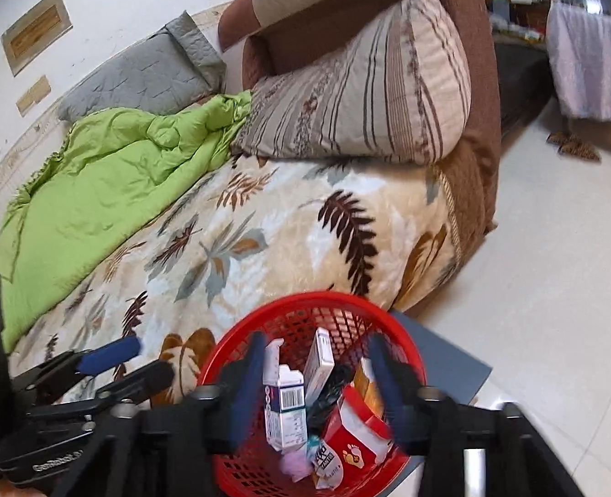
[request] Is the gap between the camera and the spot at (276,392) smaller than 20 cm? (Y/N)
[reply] N
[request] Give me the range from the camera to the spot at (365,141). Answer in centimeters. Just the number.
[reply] 37.6
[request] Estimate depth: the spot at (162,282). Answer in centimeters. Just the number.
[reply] 42.0
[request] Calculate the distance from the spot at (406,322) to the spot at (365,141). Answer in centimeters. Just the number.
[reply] 27.9
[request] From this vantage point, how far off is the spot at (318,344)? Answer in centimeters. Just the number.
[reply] 27.4
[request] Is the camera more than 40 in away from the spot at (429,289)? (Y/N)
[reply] N
